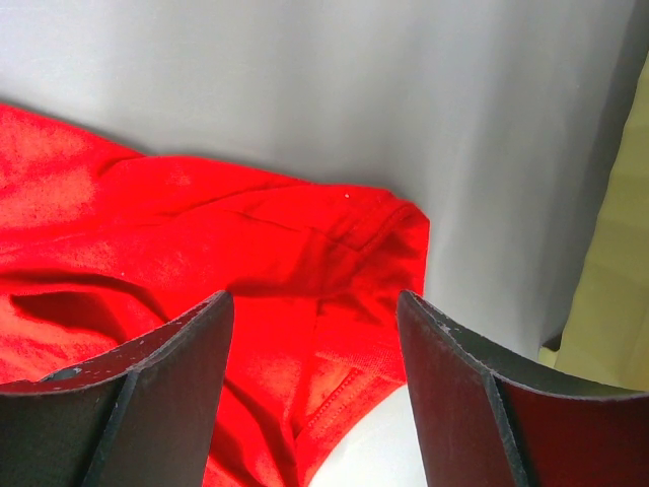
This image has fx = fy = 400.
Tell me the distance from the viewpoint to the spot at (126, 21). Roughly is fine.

16 centimeters

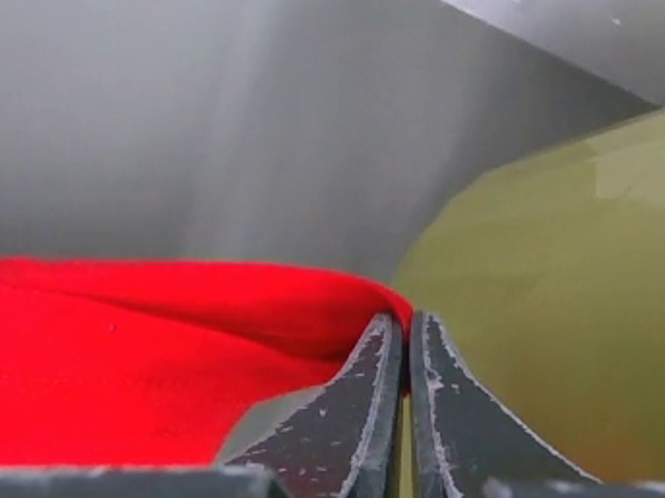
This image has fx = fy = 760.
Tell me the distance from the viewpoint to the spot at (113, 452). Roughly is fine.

20 centimeters

